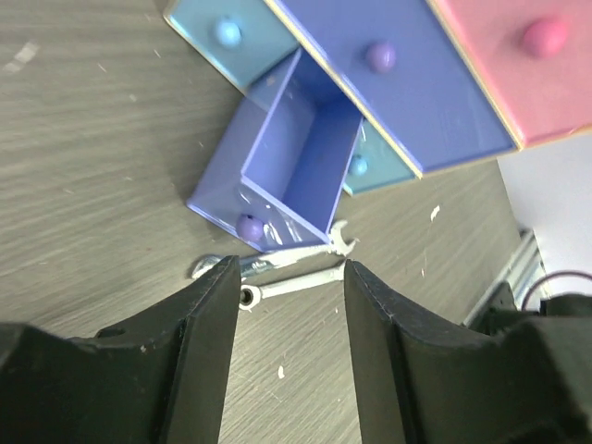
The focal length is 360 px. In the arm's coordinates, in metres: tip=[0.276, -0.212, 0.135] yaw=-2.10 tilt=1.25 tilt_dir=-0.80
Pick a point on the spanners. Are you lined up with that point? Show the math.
Spanners: pixel (294, 284)
Where the gripper would land if it went straight down: (171, 285)
Gap right in the image ≈ 0.105 m
Gap up in the image ≈ 0.009 m
Image right, in the arm's axes = (cos(yaw), sin(yaw)) = (cos(-2.10), sin(-2.10)) = (-0.505, -0.863)
Image up, in the arm's axes = (-sin(yaw), cos(yaw)) = (0.863, -0.505)
Move = gap right * image right + gap up * image up = 0.105 * (-0.505, -0.863) + 0.009 * (0.863, -0.505) = (-0.045, -0.095) m
Goal = tip + move = (0.276, -0.212) + (-0.045, -0.095) = (0.231, -0.307) m
Distance to move = sqrt((-0.045)^2 + (-0.095)^2) = 0.105 m
Lined up (within 0.02 m)? 0.105 >= 0.02, so no
